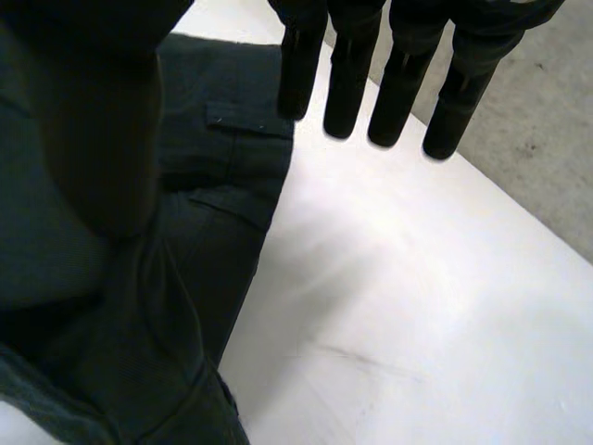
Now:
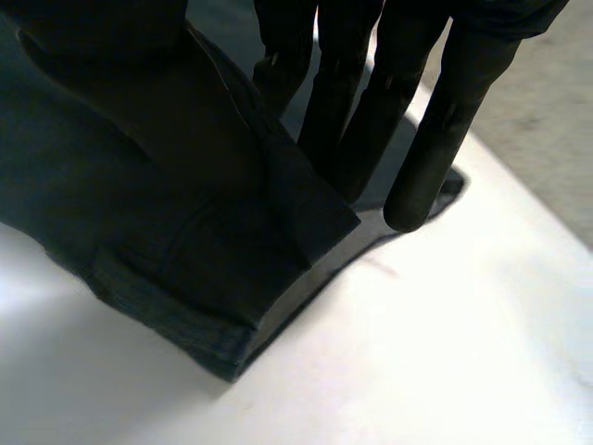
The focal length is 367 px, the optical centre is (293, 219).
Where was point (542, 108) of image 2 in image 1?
[541, 133]
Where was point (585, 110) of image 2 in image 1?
[587, 134]
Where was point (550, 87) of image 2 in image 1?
[548, 112]
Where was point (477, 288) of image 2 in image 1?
[466, 360]
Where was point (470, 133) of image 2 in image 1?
[468, 163]
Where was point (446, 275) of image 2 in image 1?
[427, 350]
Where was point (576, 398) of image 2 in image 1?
out of view
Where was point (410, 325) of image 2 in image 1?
[378, 425]
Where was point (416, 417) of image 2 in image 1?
out of view
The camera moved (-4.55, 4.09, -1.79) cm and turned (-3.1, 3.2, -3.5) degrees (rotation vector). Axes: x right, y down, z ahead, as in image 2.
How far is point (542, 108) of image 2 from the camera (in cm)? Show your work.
Match in image 1: (541, 133)
Lens distortion: small
Corrected for the turn = (541, 133) rotated by (3.1, -3.2, 3.5) degrees = (520, 130)
Shift in x = 520 - 542 = -22 px
Pixels from centre = 520 - 293 = 227 px
Depth = (focal length · move right - pixels from centre · move ahead) / shift = (367 · (-4.55) - 227 · (-1.79)) / (-22) = (-1669.85 - (-406.33)) / (-22) = -1263.52 / (-22) = 57.4 cm
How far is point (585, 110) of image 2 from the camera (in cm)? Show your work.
Match in image 1: (587, 134)
Lens distortion: small
Corrected for the turn = (587, 134) rotated by (3.1, -3.2, 3.5) degrees = (563, 134)
Shift in y = 134 - 110 = 24 px
Pixels from centre = 134 - 219 = -85 px
Depth = (focal length · move down - pixels from centre · move ahead) / shift = (367 · 4.09 - (-85) · (-1.79)) / 24 = (1501.03 - 152.15) / 24 = 1348.88 / 24 = 56.2 cm
